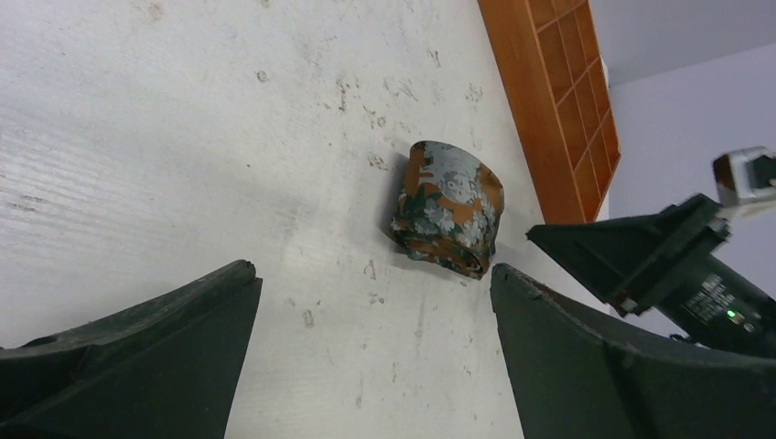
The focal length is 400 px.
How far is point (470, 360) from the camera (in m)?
0.368
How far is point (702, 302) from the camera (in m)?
0.274
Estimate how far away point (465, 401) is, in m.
0.357
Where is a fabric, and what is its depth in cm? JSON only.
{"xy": [446, 219], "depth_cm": 26.3}
